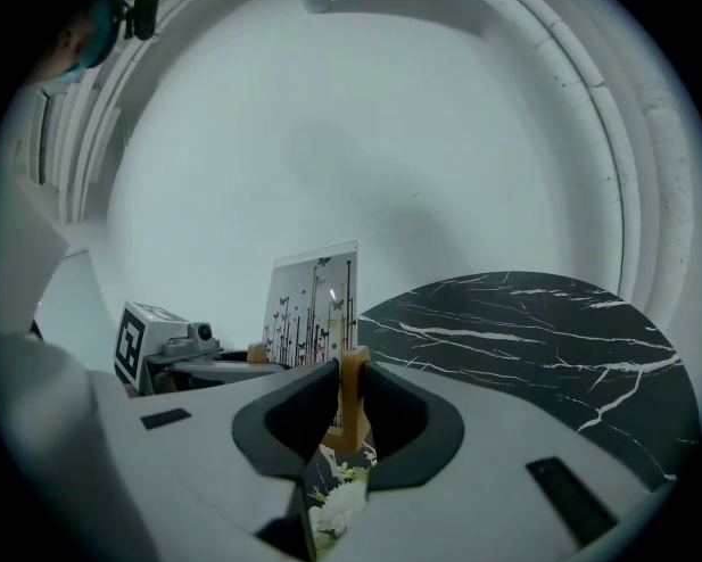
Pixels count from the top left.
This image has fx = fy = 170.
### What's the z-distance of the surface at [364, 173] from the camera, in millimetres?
about 477 mm

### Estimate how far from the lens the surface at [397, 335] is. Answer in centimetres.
about 40.5 cm

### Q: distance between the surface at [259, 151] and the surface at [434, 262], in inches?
about 28.5 in

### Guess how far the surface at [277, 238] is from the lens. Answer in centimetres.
about 58.5 cm

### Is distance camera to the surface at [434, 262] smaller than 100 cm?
yes

